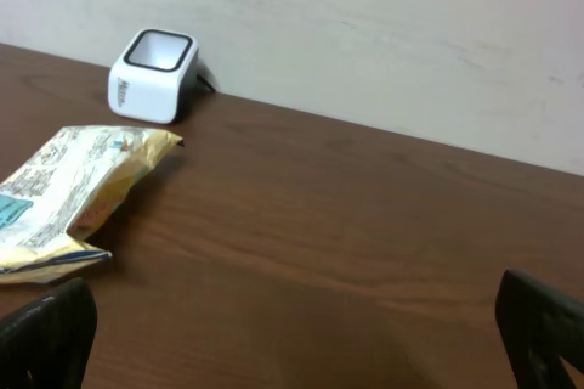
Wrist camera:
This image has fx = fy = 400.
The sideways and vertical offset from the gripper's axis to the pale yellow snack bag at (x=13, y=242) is 17.5 cm to the left and 7.4 cm down.
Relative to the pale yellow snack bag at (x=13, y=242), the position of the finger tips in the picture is lower.
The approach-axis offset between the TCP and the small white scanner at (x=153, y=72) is 41.5 cm.
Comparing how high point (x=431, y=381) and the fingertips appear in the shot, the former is lower.
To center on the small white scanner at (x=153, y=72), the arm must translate left.
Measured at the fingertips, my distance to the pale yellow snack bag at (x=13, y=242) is 23.2 cm.
